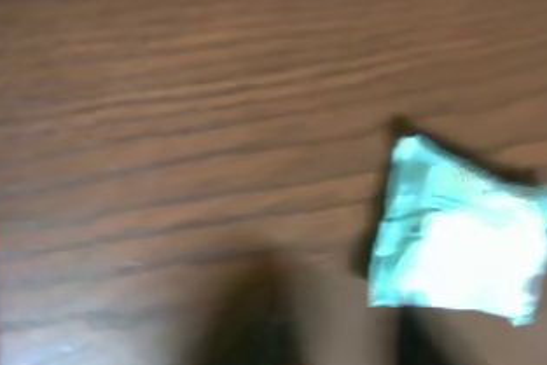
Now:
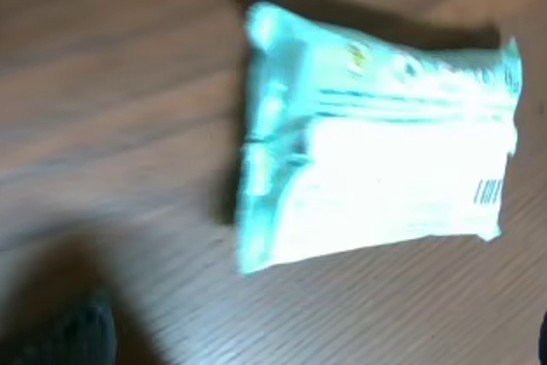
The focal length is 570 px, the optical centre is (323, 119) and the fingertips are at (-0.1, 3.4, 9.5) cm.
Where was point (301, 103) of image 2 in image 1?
[423, 200]
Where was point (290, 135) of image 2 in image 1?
[411, 220]
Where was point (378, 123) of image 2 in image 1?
[466, 221]
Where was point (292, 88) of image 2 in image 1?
[419, 190]
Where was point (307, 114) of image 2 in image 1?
[425, 208]
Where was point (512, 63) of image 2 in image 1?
[545, 199]
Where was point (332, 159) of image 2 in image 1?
[437, 239]
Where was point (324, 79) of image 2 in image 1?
[437, 188]
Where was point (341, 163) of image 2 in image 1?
[439, 244]
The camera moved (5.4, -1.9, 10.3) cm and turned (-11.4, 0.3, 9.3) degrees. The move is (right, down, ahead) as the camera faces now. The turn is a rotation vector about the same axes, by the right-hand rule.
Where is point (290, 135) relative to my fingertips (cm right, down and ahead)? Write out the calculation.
In image 1: (411, 220)
Lens distortion: small
Without the rotation = (411, 220) rotated by (11.4, -0.3, -9.3) degrees = (413, 91)
Shift in x = 413 - 290 = 123 px
Pixels from centre = 413 - 323 = 90 px
Depth = (focal length × move right - pixels from centre × move ahead) / shift = (570 × 5.4 - 90 × 10.3) / 123 = (3078 - 927) / 123 = 2151 / 123 = 17.5 cm
Right of the camera = (x - centre x) × depth / focal length = (290 - 323) × 17.5 / 570 = -1.0 cm
Down from the camera = (y - centre y) × depth / focal length = (135 - 119) × 17.5 / 570 = 0.5 cm
From the fingertips = (right, down, depth) - fingertips = (-1.0, 0.5, 17.5) - (-0.1, 3.4, 9.5) = (-0.9, -2.9, 8.0) cm
Is that point where the fingertips would close? no
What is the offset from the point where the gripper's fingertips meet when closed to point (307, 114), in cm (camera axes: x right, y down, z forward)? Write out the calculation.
In image 1: (425, 208)
Lens distortion: small
Without the rotation = (425, 208) rotated by (11.4, -0.3, -9.3) degrees = (425, 77)
Shift in x = 425 - 307 = 118 px
Pixels from centre = 425 - 323 = 102 px
Depth = (focal length × move right - pixels from centre × move ahead) / shift = (570 × 5.4 - 102 × 10.3) / 118 = (3078 - 1050.6) / 118 = 2027.4 / 118 = 17.2 cm
Right of the camera = (x - centre x) × depth / focal length = (307 - 323) × 17.2 / 570 = -0.5 cm
Down from the camera = (y - centre y) × depth / focal length = (114 - 119) × 17.2 / 570 = -0.2 cm
From the fingertips = (right, down, depth) - fingertips = (-0.5, -0.2, 17.2) - (-0.1, 3.4, 9.5) = (-0.4, -3.6, 7.7) cm
Is that point where the fingertips would close? no
